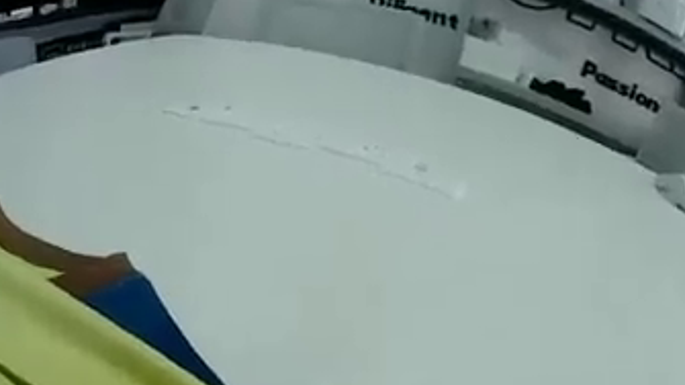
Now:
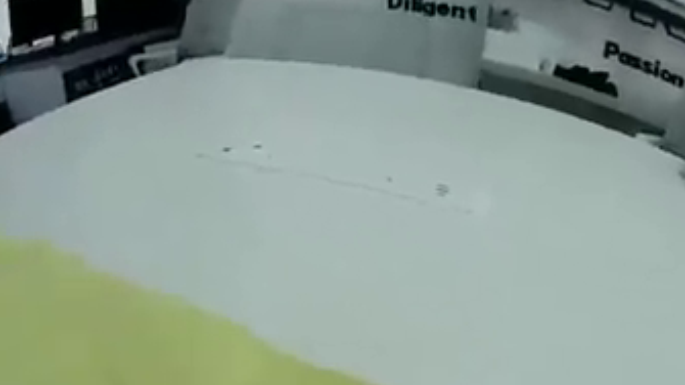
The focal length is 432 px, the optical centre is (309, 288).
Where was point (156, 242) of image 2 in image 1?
[110, 190]
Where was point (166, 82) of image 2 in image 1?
[140, 50]
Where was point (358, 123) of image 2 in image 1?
[335, 101]
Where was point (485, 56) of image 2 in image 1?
[462, 63]
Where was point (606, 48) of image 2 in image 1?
[584, 67]
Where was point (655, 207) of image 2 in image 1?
[635, 212]
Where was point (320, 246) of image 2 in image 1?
[291, 206]
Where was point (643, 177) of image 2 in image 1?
[621, 183]
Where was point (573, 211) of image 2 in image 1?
[557, 204]
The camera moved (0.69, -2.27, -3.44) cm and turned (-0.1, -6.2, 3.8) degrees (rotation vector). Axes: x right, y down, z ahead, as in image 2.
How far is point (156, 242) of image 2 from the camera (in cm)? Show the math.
In image 1: (110, 190)
Lens distortion: too large to triangulate
Depth by eye ≈ 30.5 cm
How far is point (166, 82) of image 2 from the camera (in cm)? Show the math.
In image 1: (140, 50)
Lens distortion: too large to triangulate
Depth by eye ≈ 77.0 cm
